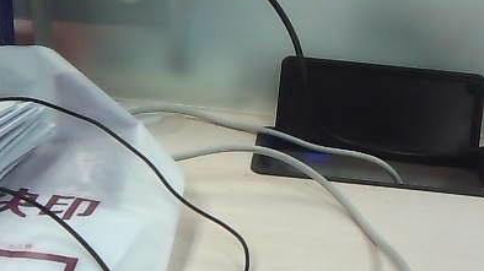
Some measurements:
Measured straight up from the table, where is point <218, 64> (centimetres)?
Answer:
Approx. 5.4 cm
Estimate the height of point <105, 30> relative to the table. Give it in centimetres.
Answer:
Approx. 8.0 cm
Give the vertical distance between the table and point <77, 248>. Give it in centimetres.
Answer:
Approx. 2.9 cm
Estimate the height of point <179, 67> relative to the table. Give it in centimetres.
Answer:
Approx. 4.5 cm
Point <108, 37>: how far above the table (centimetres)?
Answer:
Approx. 7.3 cm
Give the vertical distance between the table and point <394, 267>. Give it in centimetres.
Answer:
Approx. 0.0 cm
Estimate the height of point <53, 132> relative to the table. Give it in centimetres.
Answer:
Approx. 5.1 cm
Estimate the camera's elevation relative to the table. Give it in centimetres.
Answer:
Approx. 24.9 cm
